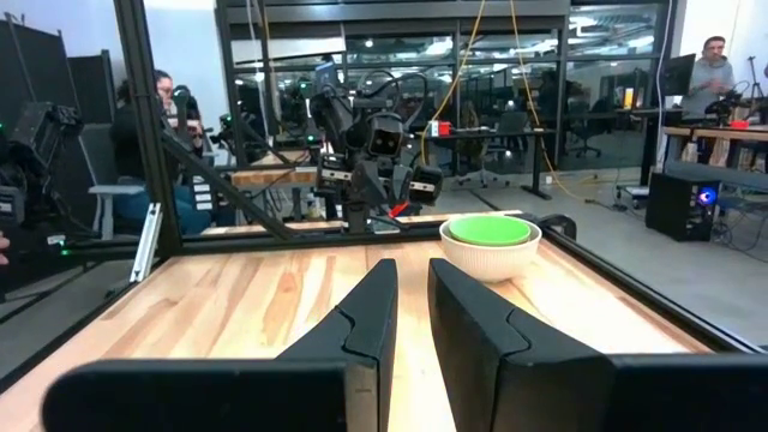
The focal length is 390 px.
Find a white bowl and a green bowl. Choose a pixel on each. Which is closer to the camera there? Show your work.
White bowl: at (492, 263), depth ~ 56.0 cm
Green bowl: at (484, 229), depth ~ 64.4 cm
Compare the depths: 56.0 < 64.4
Closer to the camera: white bowl
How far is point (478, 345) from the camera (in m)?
0.066
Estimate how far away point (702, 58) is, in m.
3.434
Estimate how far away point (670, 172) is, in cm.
318.5
